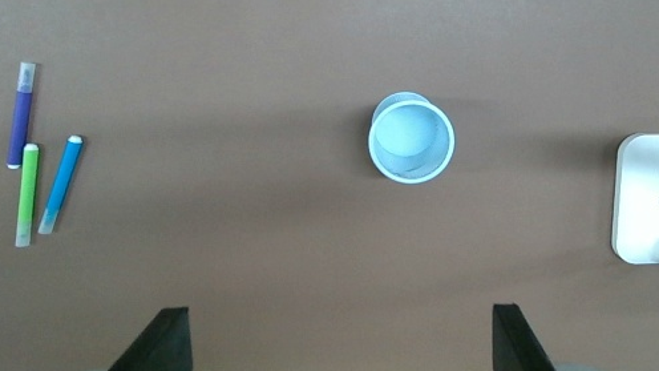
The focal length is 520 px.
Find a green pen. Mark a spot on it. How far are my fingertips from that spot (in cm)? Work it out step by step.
Where the fingertips would meet: at (342, 315), depth: about 16.4 cm
Green pen: at (27, 194), depth: about 62.7 cm
Ahead = object depth - fingertip depth = 62.7 - 16.4 = 46.3 cm
Right of the fingertips: about -41.9 cm
Down from the fingertips: about 2.2 cm
Distance = sqrt(ahead^2 + right^2 + down^2) = sqrt(46.3^2 + (-41.9)^2 + 2.2^2) = 62.5 cm
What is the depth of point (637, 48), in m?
0.62
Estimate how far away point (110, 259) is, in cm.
65.4
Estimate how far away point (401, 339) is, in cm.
67.9
